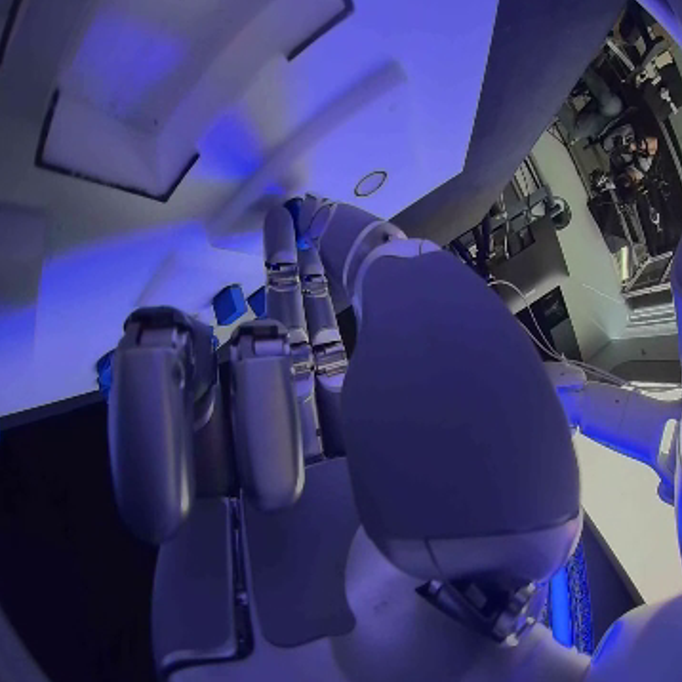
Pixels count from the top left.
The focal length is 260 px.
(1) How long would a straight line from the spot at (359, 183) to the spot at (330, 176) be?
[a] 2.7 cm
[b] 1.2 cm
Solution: a
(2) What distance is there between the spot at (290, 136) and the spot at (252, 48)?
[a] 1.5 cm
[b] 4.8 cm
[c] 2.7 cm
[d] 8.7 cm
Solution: b
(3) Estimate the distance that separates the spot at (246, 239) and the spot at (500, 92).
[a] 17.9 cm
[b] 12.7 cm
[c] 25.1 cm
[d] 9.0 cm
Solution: a
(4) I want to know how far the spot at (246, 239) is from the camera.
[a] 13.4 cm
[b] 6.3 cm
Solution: a
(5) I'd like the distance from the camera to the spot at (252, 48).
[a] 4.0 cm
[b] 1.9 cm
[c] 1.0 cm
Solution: a
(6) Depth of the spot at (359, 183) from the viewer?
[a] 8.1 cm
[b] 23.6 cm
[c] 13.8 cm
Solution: c
